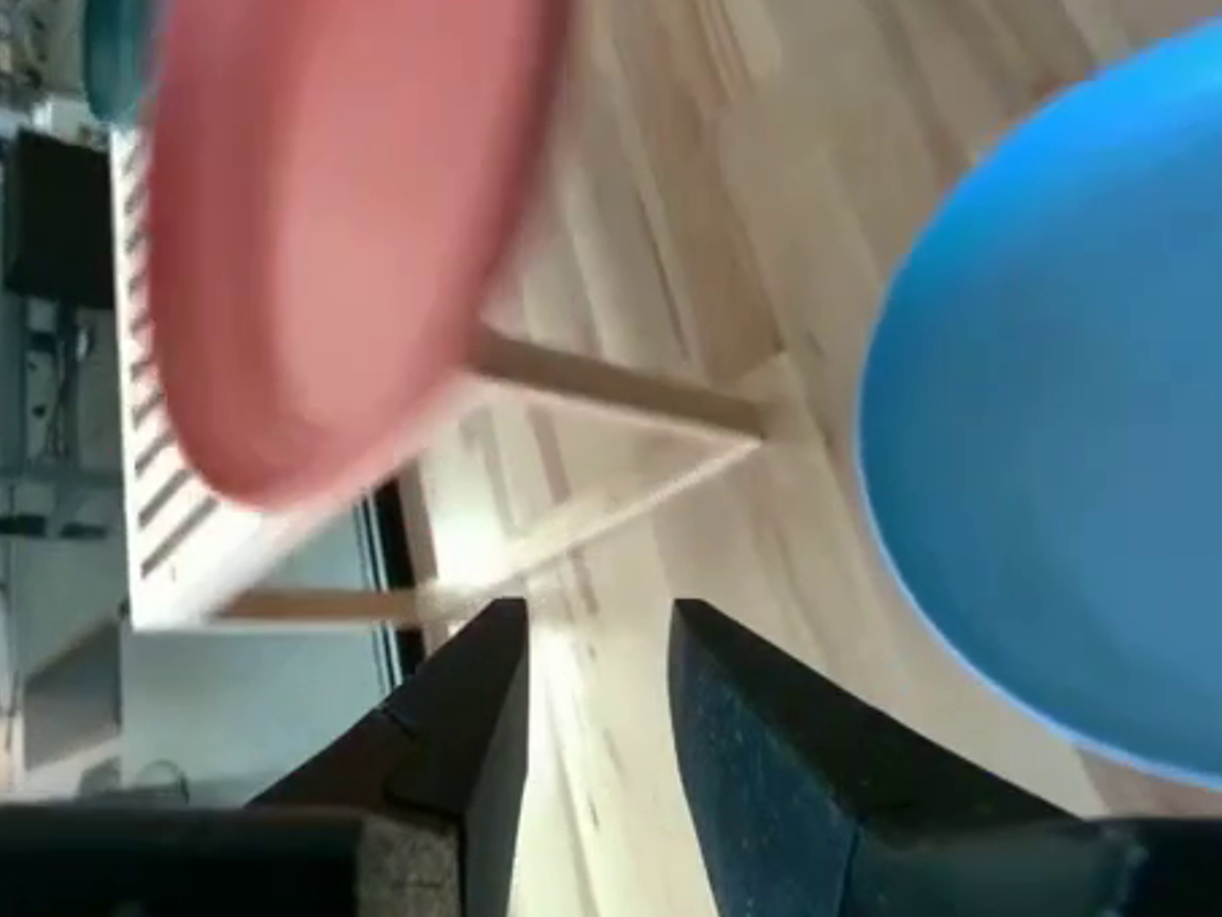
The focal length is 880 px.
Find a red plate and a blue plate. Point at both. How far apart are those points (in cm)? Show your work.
Red plate: pixel (352, 106), depth ≈ 22.7 cm
Blue plate: pixel (1126, 387), depth ≈ 25.8 cm
Gap in the image plane ≈ 23.5 cm
Depth gap = 25.8 - 22.7 = 3.1 cm
Distance = √(gap in the image plane² + depth gap²) = √(23.5² + 3.1²) = 23.7 cm
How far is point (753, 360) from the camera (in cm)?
36.6
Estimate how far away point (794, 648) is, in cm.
33.9
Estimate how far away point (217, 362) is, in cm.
24.9
